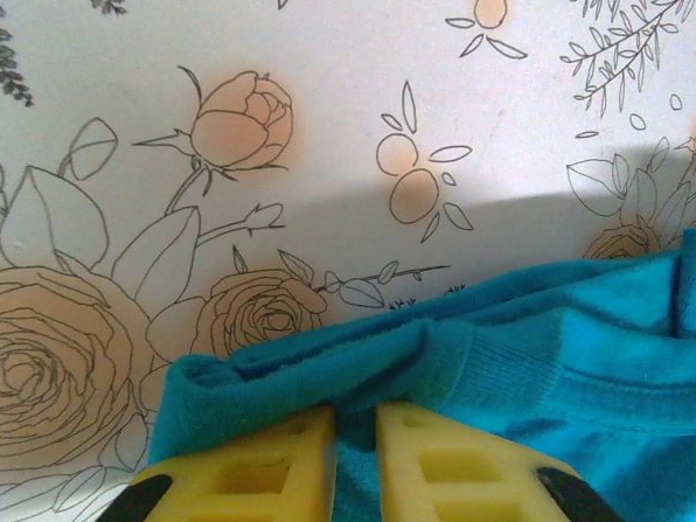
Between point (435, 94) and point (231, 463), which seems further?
point (435, 94)

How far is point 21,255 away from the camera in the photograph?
0.07m

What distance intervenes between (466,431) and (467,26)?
0.08 meters

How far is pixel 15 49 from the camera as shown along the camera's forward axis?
6.5 cm

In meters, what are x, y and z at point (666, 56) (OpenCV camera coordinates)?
(0.084, -0.054, 0.119)

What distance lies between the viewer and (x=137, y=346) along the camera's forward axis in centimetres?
8.3

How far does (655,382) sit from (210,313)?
4.55 inches

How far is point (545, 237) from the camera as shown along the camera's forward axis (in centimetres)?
11.8

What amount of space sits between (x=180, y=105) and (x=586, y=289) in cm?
9.8

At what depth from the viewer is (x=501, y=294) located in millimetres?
111

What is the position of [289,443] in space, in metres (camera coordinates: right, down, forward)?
(-0.009, 0.029, 0.073)

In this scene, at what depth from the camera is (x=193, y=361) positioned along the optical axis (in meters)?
0.09

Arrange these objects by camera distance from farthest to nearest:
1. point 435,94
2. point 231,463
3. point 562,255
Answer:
point 562,255 → point 435,94 → point 231,463

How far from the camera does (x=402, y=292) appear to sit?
4.10 inches

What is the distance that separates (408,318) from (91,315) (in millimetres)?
63

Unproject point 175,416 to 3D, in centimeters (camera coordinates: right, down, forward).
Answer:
(-2.8, 2.5, 7.3)

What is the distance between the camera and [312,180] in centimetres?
8.9

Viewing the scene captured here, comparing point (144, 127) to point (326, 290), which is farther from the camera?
point (326, 290)

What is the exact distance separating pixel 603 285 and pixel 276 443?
0.09 metres

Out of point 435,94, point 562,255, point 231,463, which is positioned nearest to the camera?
point 231,463

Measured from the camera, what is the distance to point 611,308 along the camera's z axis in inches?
4.54

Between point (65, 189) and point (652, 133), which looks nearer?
point (65, 189)
